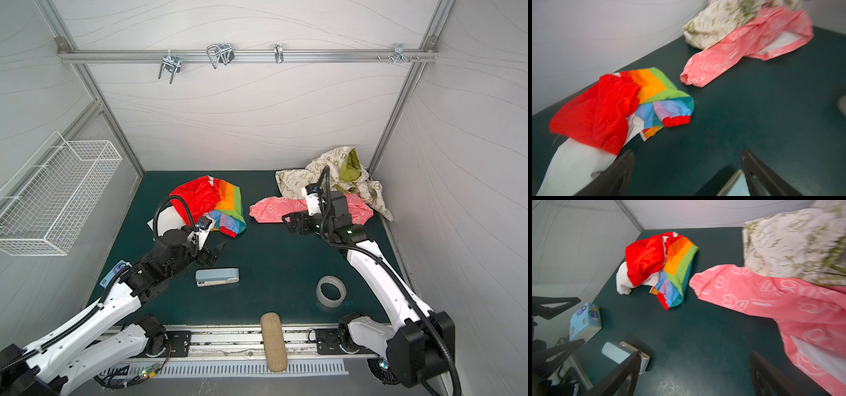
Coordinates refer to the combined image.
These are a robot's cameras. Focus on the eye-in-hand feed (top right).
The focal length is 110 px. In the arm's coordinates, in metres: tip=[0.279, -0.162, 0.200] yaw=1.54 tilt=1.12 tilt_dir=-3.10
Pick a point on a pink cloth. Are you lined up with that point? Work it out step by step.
Pink cloth: pixel (735, 52)
Going straight down, the gripper lands at: (701, 175)
Gap right in the picture ≈ 0.158 m
Gap up in the picture ≈ 0.338 m
Picture right, in the arm's axes = (cos(yaw), sin(yaw)) = (cos(1.54), sin(1.54)) = (0.031, 1.000)
Picture up, in the arm's axes = (-sin(yaw), cos(yaw)) = (-1.000, 0.031)
Move = gap right * picture right + gap up * picture up = 0.158 * (0.031, 1.000) + 0.338 * (-1.000, 0.031) = (-0.333, 0.168) m
Target = tip + move = (0.279, -0.162) + (-0.333, 0.168) = (-0.054, 0.006) m
Distance to move = sqrt((-0.333)^2 + 0.168^2) = 0.373 m
Lined up (within 0.02 m)? 0.373 >= 0.02, so no
